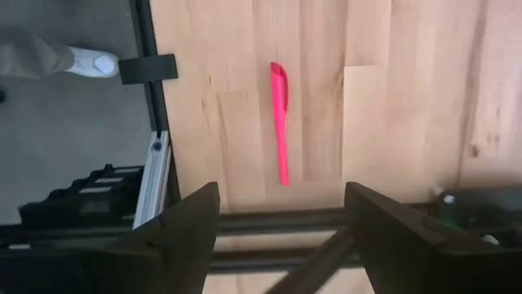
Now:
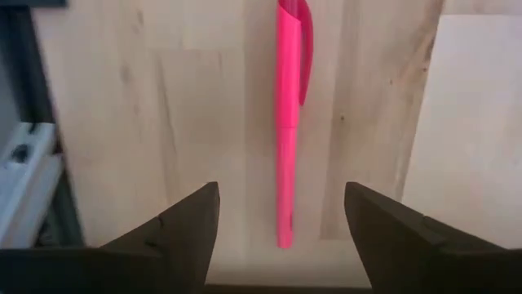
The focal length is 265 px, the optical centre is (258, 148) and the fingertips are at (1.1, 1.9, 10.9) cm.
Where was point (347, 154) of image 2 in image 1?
[311, 135]
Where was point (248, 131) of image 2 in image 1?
[262, 128]
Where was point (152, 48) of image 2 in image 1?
[215, 92]
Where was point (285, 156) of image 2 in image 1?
[281, 138]
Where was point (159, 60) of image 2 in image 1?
[218, 97]
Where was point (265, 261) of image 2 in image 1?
[275, 195]
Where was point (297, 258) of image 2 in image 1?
[292, 192]
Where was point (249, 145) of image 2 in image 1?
[263, 135]
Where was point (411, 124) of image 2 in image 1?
[339, 117]
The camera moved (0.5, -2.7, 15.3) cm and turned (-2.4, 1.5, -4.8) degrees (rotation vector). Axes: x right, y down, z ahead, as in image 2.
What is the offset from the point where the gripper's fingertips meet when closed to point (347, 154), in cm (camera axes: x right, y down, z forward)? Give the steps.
Match in image 1: (311, 135)
Lens distortion: small
Corrected for the turn = (311, 135) rotated by (2.4, -1.5, 4.8) degrees = (305, 128)
Disparity in x = 305 - 347 = -42 px
Pixels from centre = 305 - 258 = 47 px
Depth = (focal length * move right - pixels from centre * move ahead) / disparity = (265 * 0.5 - 47 * 15.3) / (-42) = (132.5 - 719.1) / (-42) = -586.6 / (-42) = 14.0 cm
Right of the camera = (x - centre x) * depth / focal length = (347 - 258) * 14.0 / 265 = 4.7 cm
Down from the camera = (y - centre y) * depth / focal length = (154 - 148) * 14.0 / 265 = 0.3 cm
Offset = (right, down, depth) - fingertips = (4.7, 0.3, 14.0) - (1.1, 1.9, 10.9) = (3.6, -1.6, 3.1) cm
Between the fingers? no
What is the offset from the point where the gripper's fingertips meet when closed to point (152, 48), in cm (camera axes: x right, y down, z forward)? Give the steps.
Match in image 1: (215, 92)
Lens distortion: small
Corrected for the turn = (215, 92) rotated by (2.4, -1.5, 4.8) degrees = (213, 76)
Disparity in x = 213 - 152 = 61 px
Pixels from centre = 213 - 258 = -45 px
Depth = (focal length * move right - pixels from centre * move ahead) / disparity = (265 * 0.5 - (-45) * 15.3) / 61 = (132.5 - (-688.5)) / 61 = 821 / 61 = 13.5 cm
Right of the camera = (x - centre x) * depth / focal length = (152 - 258) * 13.5 / 265 = -5.4 cm
Down from the camera = (y - centre y) * depth / focal length = (48 - 148) * 13.5 / 265 = -5.1 cm
Offset = (right, down, depth) - fingertips = (-5.4, -5.1, 13.5) - (1.1, 1.9, 10.9) = (-6.5, -7.0, 2.6) cm
Between the fingers? no
